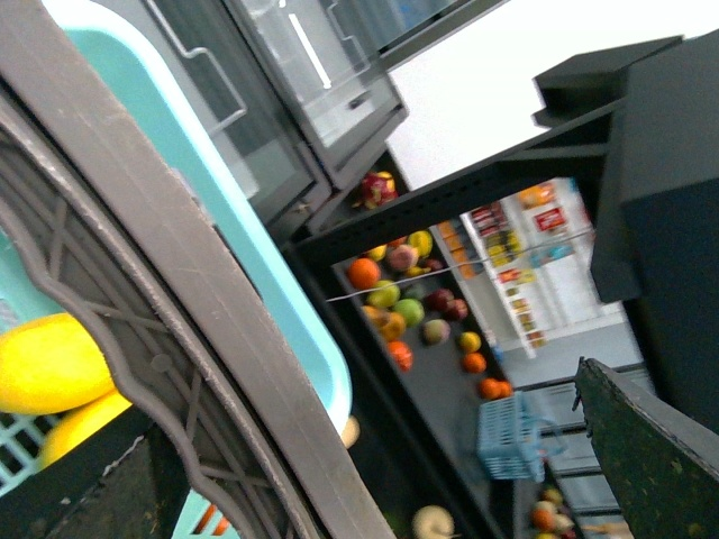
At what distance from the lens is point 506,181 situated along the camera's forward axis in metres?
0.701

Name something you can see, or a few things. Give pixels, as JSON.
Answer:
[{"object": "teal basket", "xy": [242, 241]}, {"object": "bright yellow oval lemon", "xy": [46, 362]}]

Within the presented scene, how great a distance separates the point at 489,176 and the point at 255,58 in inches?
18.73

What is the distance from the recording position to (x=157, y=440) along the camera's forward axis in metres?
0.075

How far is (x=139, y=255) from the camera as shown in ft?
0.252

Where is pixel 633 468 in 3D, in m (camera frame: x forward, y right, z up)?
(0.081, 0.050, -0.036)

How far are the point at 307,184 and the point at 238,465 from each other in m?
0.761

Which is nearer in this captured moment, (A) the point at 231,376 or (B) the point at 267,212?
(A) the point at 231,376

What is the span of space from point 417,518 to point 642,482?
3.474ft

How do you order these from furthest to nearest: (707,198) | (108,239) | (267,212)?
(267,212)
(707,198)
(108,239)

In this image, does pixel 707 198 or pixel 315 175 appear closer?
pixel 707 198

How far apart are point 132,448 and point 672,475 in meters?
0.087

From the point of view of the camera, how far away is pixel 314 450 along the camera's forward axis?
0.088 meters

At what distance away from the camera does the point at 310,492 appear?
0.086 meters

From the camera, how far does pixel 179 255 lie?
80 mm

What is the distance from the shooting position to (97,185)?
0.074 m

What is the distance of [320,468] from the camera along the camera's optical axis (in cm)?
8.8

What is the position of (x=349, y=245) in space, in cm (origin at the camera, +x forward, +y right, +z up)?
(83.9, -1.7, 5.3)
